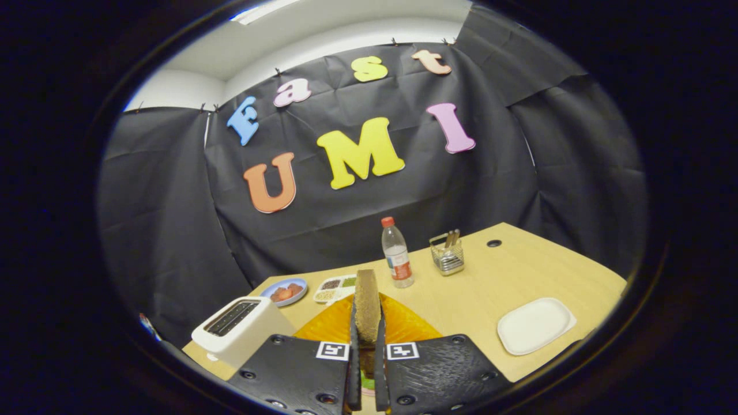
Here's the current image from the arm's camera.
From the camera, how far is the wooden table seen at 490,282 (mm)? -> Around 365 millimeters.
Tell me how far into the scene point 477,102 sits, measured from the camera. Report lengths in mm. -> I'd say 722 millimeters.
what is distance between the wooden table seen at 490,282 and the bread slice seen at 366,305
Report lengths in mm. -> That's roughly 416 millimeters.
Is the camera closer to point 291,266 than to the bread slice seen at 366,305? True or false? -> false
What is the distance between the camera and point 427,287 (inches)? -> About 17.8 inches from the camera.
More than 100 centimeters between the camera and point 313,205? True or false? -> false
